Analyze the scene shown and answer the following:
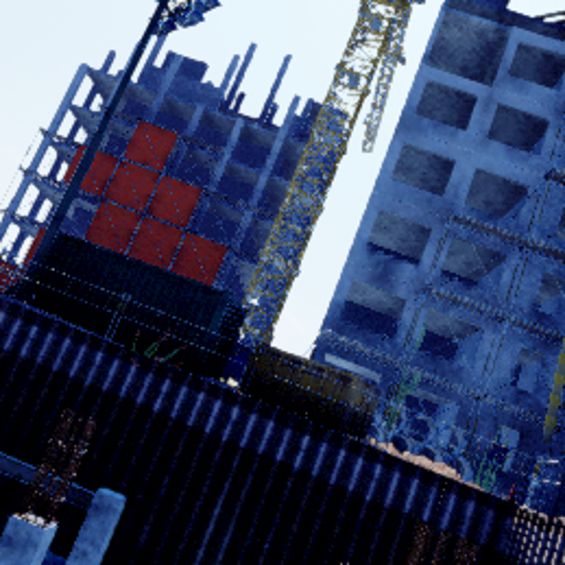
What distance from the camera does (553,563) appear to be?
15.0m

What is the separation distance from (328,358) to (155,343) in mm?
22139

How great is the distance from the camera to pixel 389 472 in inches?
728

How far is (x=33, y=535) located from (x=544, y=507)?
23.0 metres

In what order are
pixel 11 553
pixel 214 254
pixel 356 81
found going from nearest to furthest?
1. pixel 11 553
2. pixel 356 81
3. pixel 214 254

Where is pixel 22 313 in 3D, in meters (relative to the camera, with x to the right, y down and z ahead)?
(-7.21, 0.80, 19.38)

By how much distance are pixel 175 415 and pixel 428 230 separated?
23.0 meters

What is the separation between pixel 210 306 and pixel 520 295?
20.5 metres

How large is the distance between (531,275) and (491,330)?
3526 mm

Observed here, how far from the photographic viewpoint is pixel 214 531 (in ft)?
59.8

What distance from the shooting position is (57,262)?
2154cm

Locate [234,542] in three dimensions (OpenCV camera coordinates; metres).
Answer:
(-1.23, 6.58, 18.21)

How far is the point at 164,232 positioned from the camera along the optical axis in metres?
59.2

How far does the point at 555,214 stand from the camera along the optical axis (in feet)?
119

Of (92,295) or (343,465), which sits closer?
(343,465)

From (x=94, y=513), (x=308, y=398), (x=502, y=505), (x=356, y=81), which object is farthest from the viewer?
(x=356, y=81)

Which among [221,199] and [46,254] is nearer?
[46,254]

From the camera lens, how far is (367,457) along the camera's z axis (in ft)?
60.9

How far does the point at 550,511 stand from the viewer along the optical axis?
2797cm

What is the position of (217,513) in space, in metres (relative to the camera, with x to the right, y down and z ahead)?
(-1.68, 5.87, 18.23)

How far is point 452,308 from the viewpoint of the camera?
1386 inches

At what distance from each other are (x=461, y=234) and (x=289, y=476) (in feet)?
69.4

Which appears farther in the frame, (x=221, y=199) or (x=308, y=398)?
(x=221, y=199)
